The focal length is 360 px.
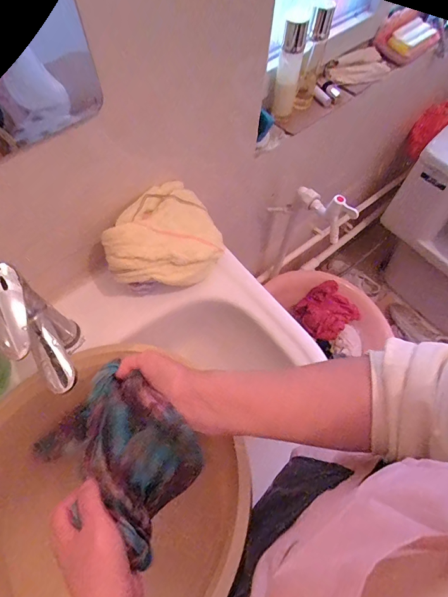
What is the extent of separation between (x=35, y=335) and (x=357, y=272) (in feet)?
4.527

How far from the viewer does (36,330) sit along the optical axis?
425 millimetres

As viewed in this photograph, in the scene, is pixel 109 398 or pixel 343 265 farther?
pixel 343 265

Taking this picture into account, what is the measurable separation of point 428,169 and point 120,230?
0.939m

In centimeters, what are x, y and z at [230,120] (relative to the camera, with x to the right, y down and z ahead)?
(1.3, -39.2, 79.0)

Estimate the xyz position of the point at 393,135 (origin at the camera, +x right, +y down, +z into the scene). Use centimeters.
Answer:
(51.2, -49.5, 108.6)

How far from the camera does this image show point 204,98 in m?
0.778

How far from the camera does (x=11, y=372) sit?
51.7 centimetres

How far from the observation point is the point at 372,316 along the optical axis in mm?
1046

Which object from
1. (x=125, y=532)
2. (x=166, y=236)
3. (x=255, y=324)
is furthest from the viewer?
(x=255, y=324)

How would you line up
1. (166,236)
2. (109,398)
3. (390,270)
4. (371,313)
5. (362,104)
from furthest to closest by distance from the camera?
(390,270)
(371,313)
(362,104)
(166,236)
(109,398)

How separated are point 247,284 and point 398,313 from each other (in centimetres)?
115.9

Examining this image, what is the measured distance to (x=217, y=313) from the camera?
0.617 m

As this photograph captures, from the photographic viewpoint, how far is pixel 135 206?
496 mm

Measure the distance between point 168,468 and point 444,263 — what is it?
1198mm

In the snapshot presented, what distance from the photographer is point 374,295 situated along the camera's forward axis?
1.588 m

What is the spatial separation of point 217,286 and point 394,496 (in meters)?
0.415

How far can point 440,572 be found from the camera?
140 mm

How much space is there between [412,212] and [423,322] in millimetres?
486

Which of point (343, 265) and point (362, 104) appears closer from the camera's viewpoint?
point (362, 104)

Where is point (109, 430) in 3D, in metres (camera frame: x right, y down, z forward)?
(-0.111, 0.129, 0.348)

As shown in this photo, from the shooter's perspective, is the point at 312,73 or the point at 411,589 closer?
the point at 411,589

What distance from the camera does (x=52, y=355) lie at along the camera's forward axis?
414 mm
